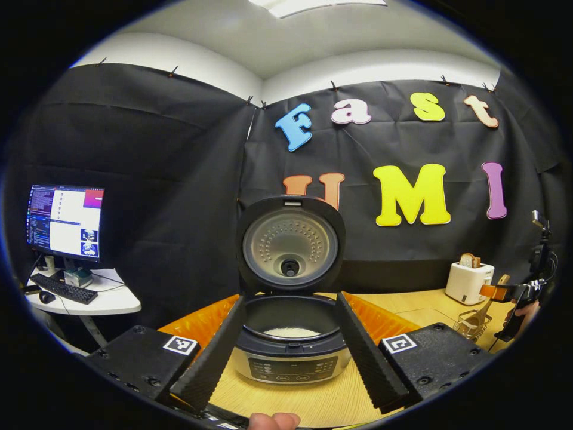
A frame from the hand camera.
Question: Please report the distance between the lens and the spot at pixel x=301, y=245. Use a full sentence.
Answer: The depth of the spot at pixel x=301, y=245 is 38.0cm.

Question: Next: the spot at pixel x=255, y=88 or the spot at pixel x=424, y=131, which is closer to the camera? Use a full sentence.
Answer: Of the spot at pixel x=255, y=88 and the spot at pixel x=424, y=131, the lower depth value goes to the spot at pixel x=424, y=131.

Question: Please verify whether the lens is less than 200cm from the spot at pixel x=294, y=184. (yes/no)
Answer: yes

